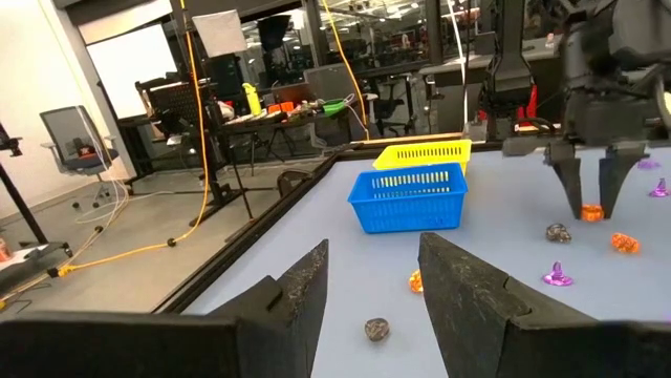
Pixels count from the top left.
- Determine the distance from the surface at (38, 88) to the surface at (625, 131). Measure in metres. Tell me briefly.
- 4.83m
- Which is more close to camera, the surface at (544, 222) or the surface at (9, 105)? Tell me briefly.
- I'd say the surface at (544, 222).
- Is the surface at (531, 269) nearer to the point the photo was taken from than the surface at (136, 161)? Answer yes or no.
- Yes.
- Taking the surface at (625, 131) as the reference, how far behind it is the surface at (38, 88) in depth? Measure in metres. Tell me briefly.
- It's 3.22m deeper.
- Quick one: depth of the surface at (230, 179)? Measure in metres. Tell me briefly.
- 3.43m, roughly.
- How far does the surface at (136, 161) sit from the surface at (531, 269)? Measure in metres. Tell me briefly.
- 5.01m or so.
